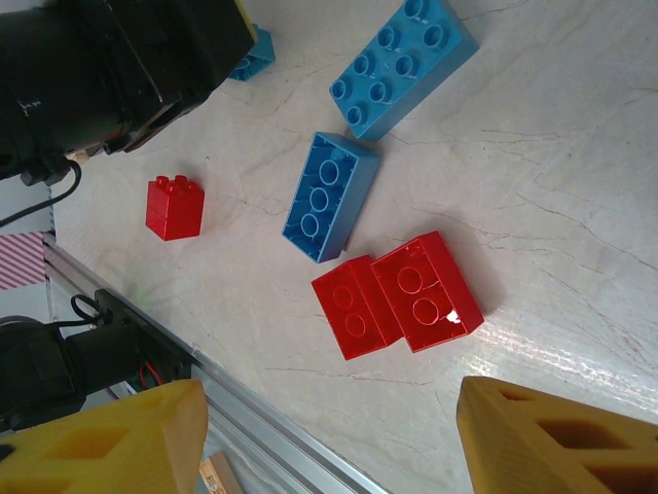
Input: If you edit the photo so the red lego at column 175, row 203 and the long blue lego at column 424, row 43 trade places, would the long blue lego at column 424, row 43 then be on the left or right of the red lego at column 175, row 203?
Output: left
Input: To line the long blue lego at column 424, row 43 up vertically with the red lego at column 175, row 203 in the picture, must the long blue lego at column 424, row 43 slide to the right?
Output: no
